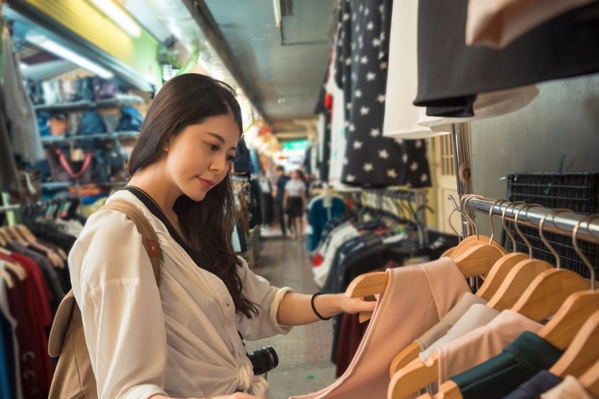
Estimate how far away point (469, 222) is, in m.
1.02
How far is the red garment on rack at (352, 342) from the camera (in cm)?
190.4
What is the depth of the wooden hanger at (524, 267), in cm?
79.3
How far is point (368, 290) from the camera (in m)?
0.81
